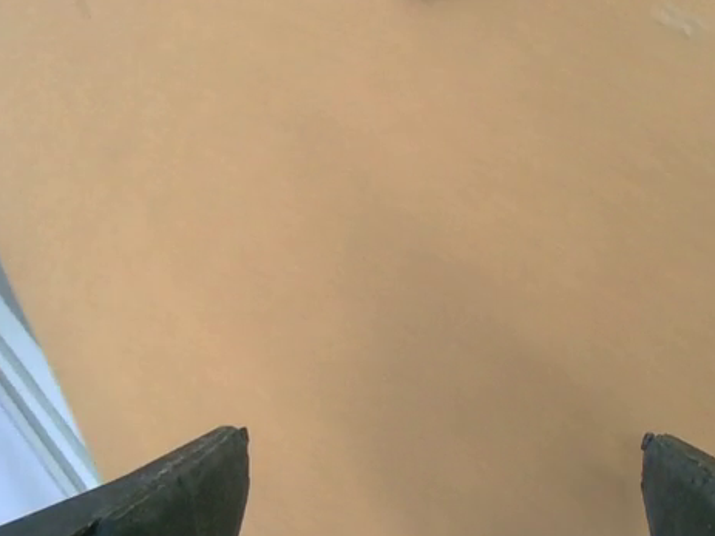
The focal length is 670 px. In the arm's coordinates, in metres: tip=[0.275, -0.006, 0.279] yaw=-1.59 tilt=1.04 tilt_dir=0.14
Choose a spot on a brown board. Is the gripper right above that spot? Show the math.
Brown board: at (457, 234)
Spot straight below the gripper: (491, 450)
Offset right in the picture ≈ -0.007 m
Offset up in the picture ≈ 0.063 m
Picture right, in the arm's axes = (cos(yaw), sin(yaw)) = (cos(-1.59), sin(-1.59)) = (-0.019, -1.000)
Picture up, in the arm's axes = (-sin(yaw), cos(yaw)) = (1.000, -0.019)
Move = offset right * picture right + offset up * picture up = -0.007 * (-0.019, -1.000) + 0.063 * (1.000, -0.019) = (0.063, 0.006) m
New position = tip + move = (0.275, -0.006) + (0.063, 0.006) = (0.338, 0.000) m
Distance to move = sqrt(0.063^2 + 0.006^2) = 0.063 m
Lined up (within 0.02 m)? 0.063 >= 0.02, so no
